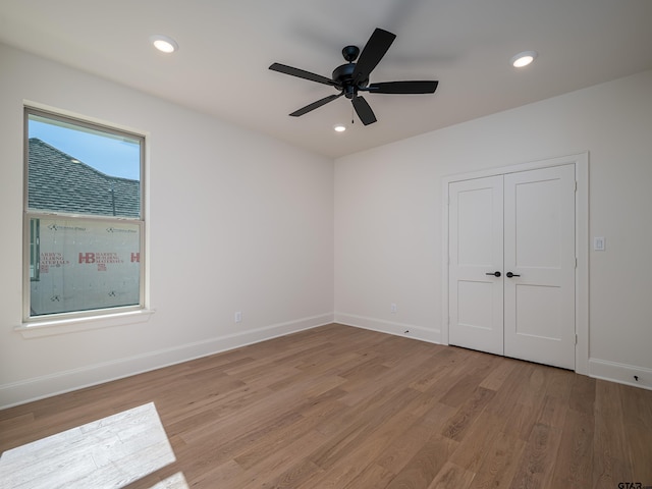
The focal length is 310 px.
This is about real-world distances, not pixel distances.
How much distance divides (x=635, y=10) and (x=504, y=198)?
1.82 m

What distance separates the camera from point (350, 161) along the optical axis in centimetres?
508

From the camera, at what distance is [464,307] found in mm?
3850

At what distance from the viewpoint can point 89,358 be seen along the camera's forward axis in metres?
2.79

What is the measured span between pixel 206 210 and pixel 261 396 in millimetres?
2151

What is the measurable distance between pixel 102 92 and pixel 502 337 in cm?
488

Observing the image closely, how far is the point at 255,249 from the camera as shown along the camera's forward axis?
13.5ft

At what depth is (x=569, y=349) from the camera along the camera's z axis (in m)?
3.12

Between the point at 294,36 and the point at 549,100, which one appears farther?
the point at 549,100

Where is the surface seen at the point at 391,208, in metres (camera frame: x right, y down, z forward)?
(0.98, -0.54, 4.56)

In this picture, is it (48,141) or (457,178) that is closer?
(48,141)

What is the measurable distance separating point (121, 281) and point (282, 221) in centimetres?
211

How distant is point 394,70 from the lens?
271 centimetres

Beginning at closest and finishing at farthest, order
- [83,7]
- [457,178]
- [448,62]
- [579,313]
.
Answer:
[83,7]
[448,62]
[579,313]
[457,178]

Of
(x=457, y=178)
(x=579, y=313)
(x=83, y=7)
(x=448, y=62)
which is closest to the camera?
(x=83, y=7)

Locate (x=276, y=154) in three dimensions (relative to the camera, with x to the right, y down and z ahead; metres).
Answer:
(-0.71, -1.29, 4.39)

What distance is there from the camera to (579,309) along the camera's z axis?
3.07 m

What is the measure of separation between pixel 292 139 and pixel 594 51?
3.25m

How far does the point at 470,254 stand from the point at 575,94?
1.93 m

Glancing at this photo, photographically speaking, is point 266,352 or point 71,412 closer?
point 71,412

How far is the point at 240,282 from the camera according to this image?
3.96m

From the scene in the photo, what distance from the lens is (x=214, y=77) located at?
285 centimetres

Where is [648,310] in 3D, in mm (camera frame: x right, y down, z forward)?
(2876, 586, 2738)
